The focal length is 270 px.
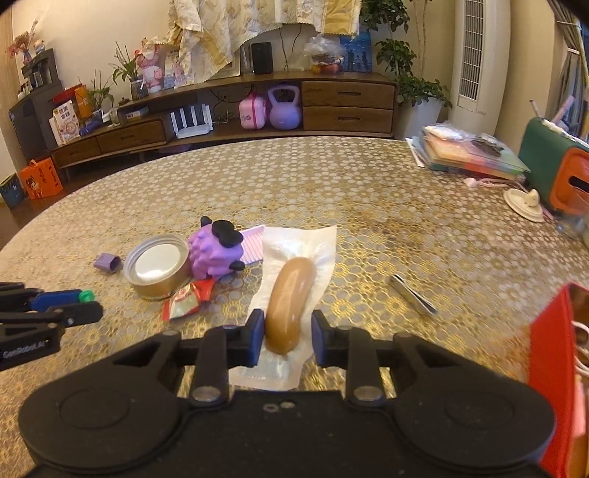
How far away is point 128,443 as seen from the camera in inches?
1.39

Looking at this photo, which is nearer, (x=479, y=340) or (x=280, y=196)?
(x=479, y=340)

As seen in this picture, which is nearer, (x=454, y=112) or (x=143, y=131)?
(x=454, y=112)

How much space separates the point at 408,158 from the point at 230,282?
392 mm

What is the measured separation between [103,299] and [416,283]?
1.093 ft

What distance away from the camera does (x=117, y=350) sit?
208 millimetres

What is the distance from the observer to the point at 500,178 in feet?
1.28

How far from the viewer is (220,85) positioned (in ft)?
4.25

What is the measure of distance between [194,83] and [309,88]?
2.467 feet

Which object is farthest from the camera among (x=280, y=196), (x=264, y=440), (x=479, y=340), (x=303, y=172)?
(x=303, y=172)

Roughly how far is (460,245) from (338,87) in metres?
1.29

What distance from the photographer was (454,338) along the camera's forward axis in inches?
7.85

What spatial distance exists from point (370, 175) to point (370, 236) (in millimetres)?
149

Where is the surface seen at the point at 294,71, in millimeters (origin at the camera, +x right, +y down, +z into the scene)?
(33, -1119, 1440)

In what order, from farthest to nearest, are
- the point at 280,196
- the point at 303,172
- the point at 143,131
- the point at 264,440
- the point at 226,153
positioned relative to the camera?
the point at 143,131 > the point at 226,153 > the point at 303,172 > the point at 280,196 > the point at 264,440

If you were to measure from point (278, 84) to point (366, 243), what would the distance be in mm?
1403

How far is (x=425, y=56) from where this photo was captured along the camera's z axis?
1161mm

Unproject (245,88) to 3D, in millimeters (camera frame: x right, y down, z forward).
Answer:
(-280, -1045, 1520)

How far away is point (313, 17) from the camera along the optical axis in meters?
1.10

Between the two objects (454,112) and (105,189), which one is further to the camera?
(454,112)

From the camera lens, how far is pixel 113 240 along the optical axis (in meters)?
0.33

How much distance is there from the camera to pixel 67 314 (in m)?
0.15

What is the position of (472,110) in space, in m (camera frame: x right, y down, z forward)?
(1.049, -0.805, 1.148)
